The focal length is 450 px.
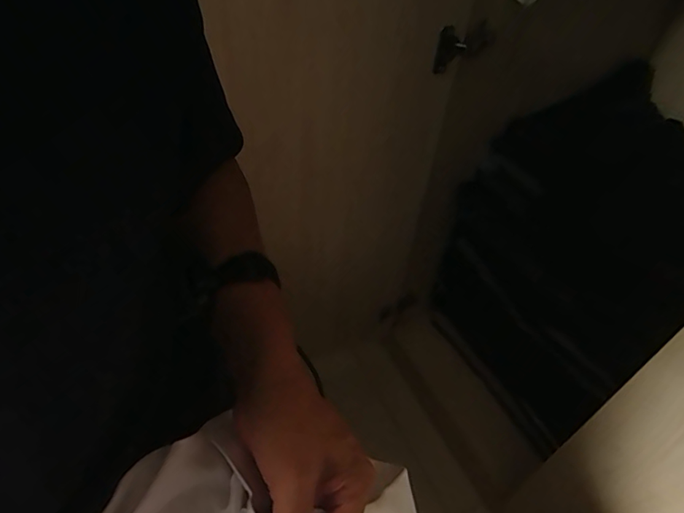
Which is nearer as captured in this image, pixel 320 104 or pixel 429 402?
pixel 320 104

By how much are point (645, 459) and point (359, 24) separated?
2.003 feet

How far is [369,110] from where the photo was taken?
626 mm

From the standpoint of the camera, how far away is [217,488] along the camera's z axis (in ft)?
1.03

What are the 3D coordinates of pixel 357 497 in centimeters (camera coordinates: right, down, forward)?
(0.9, 15.0, 28.2)

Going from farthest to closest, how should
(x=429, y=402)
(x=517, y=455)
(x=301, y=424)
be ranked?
(x=429, y=402) > (x=517, y=455) > (x=301, y=424)

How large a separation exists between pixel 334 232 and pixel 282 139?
0.19 m

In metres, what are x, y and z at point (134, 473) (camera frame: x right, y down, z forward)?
(-0.130, 0.136, 0.284)

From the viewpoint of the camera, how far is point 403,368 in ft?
3.41

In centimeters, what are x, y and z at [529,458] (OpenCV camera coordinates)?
(34.9, 37.5, 84.2)

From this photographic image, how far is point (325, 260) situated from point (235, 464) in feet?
1.63

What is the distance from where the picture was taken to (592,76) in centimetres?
73.2

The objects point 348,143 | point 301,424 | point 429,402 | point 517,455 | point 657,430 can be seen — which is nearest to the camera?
point 301,424

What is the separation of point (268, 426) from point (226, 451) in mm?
48

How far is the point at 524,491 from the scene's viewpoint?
2.735 ft

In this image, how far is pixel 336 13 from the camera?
1.728 feet

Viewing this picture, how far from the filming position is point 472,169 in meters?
0.83

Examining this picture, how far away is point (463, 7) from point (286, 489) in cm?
57.8

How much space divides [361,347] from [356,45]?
28.18 inches

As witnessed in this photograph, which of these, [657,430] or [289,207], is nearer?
[657,430]

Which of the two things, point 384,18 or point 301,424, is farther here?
point 384,18

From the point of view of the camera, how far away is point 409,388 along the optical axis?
1025 millimetres

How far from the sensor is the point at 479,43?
2.025 feet
